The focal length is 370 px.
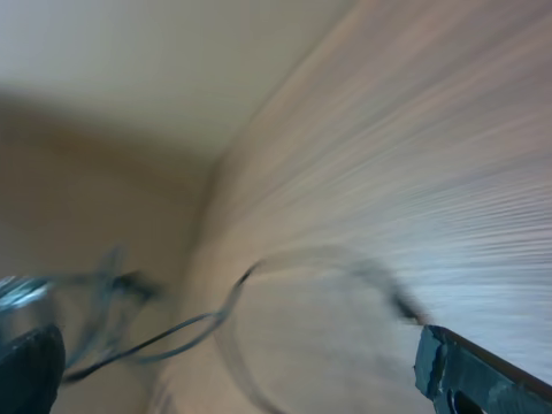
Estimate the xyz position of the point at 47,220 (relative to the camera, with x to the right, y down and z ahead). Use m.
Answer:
(-0.564, 0.033, 0.876)

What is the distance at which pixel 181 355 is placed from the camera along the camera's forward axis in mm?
750

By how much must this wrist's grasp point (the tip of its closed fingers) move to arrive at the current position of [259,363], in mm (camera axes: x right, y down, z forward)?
(-12, 150, 344)

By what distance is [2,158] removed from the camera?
0.87 m

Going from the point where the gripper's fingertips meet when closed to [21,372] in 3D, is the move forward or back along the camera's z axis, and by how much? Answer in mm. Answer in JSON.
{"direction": "back", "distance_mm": 22}

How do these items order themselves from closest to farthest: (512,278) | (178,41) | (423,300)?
(512,278) → (423,300) → (178,41)

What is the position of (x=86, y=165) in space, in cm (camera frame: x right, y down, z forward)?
(-49.9, -11.1, 94.4)

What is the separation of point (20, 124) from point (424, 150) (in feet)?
3.24

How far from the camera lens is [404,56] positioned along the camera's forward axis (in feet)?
1.23

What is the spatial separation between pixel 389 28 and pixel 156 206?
2.486 ft

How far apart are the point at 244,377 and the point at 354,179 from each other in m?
0.28

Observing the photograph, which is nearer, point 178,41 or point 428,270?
point 428,270

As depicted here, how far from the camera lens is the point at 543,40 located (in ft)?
0.80

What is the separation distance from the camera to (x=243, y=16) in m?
0.59

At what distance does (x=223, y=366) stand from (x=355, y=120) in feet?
1.25

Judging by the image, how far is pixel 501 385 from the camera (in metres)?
0.07

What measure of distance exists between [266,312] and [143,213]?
627mm

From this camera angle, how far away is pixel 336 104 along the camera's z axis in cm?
47.9

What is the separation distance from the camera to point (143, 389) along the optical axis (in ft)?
2.88

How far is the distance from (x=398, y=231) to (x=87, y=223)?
0.84 m

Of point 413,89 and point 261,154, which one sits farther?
point 261,154

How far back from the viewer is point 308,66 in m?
0.61

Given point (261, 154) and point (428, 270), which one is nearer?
point (428, 270)

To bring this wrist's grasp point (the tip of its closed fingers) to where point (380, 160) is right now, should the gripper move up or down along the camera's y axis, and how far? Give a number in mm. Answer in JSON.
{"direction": "up", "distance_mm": 78}

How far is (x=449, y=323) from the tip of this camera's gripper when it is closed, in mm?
184

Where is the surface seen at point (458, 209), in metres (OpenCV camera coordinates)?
(0.121, 0.002, 0.258)

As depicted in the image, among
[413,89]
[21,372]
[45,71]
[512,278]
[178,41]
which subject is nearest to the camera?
[21,372]
